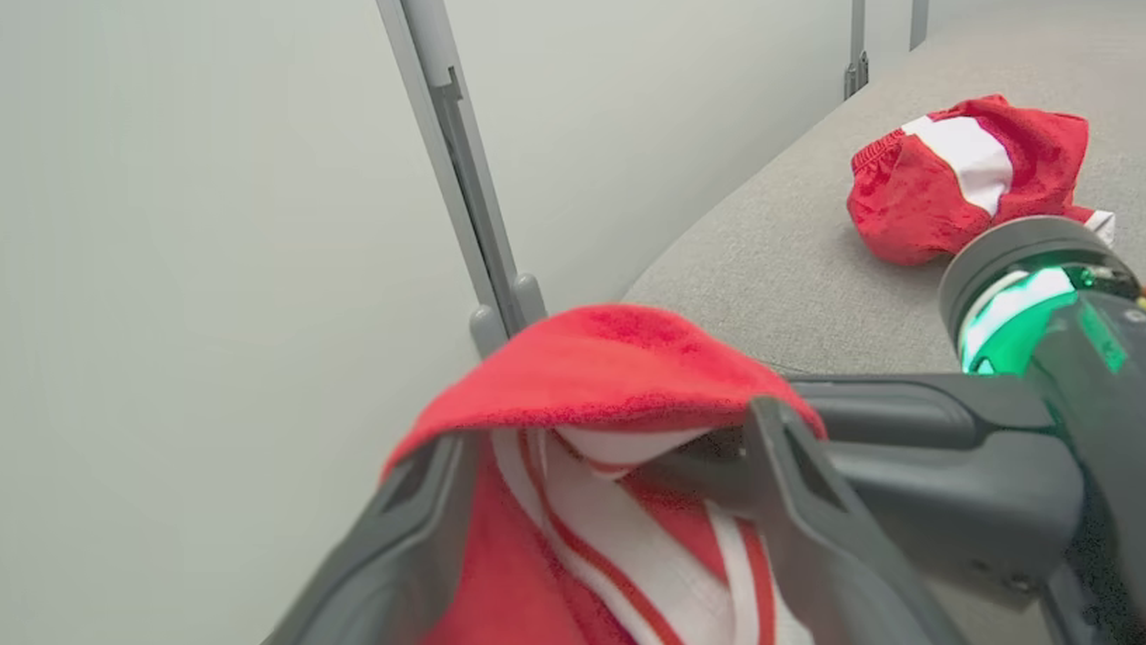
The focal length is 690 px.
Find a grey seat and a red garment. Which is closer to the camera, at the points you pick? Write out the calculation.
Grey seat: pixel (767, 271), depth ≈ 55.9 cm
Red garment: pixel (973, 169), depth ≈ 44.6 cm
Depths: 44.6 < 55.9
Answer: red garment
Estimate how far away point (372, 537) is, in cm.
8.3
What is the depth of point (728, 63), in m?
1.131
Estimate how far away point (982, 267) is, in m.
0.165
